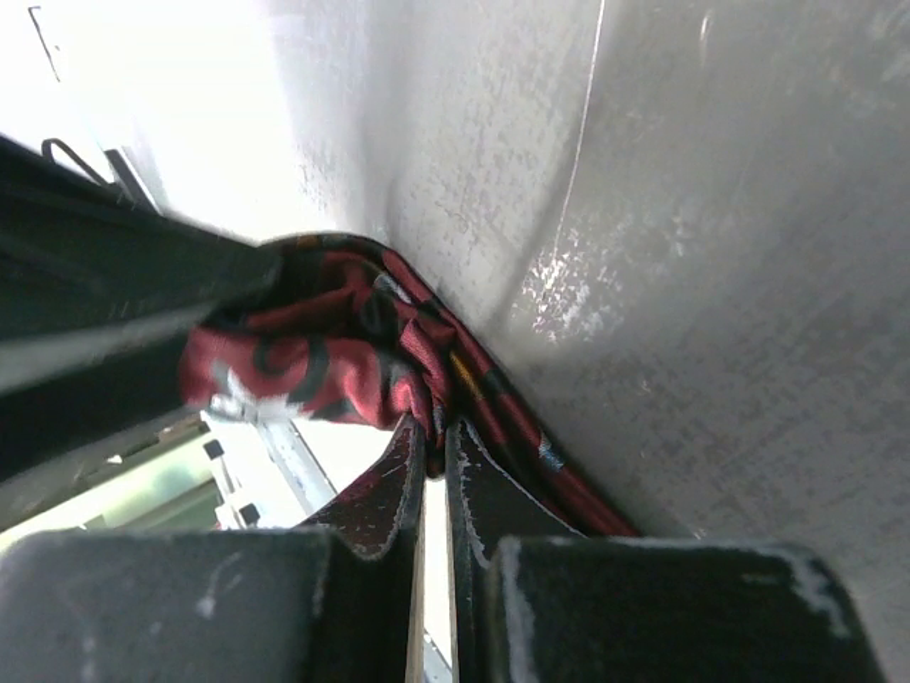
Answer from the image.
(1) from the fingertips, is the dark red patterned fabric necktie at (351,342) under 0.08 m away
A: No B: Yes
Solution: B: Yes
